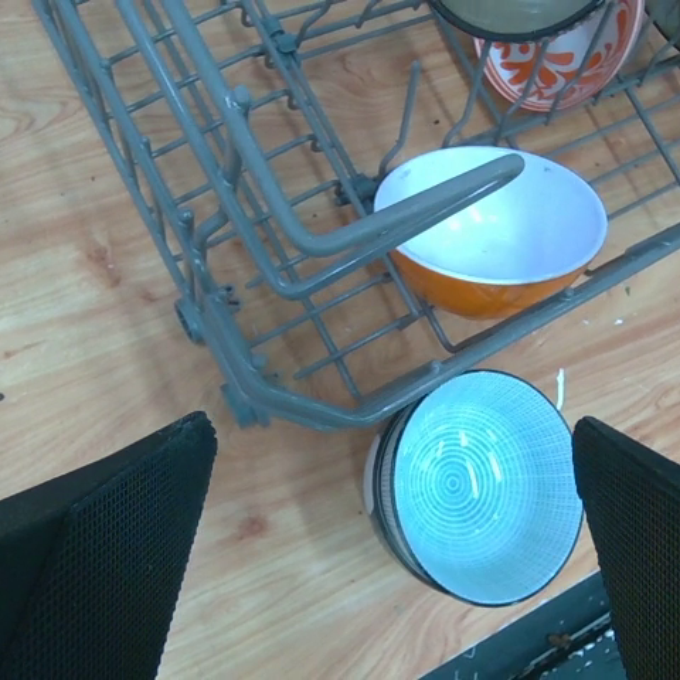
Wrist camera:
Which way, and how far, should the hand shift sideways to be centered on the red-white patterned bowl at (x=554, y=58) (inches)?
right 3.9 in

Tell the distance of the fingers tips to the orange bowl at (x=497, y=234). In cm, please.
approximately 19.8 cm

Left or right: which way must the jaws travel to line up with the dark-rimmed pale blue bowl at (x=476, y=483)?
right

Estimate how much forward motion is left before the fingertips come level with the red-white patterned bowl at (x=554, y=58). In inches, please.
approximately 12.3 in

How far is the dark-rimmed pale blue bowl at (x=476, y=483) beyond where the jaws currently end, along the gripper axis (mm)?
approximately 79 mm

